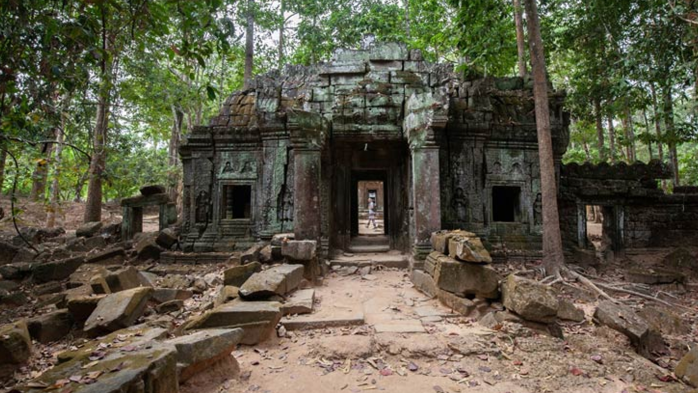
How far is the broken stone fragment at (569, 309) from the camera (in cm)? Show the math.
Opposite edges: (556, 314), (585, 314)
Actual span ≈ 35.4 cm
Span in the image = 585 - 556 = 29 px
Focal length ≈ 380 px
Distance from the camera = focal length * actual span / span in the image = 380 * 35.4 / 29 = 463.9 cm
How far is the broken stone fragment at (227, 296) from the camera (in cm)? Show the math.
Opposite edges: (213, 299), (238, 288)
Actual span ≈ 36.0 cm
Span in the image = sqrt((238 - 213)^2 + (299 - 288)^2) = 27 px
Distance from the camera = focal length * actual span / span in the image = 380 * 36.0 / 27 = 506.7 cm
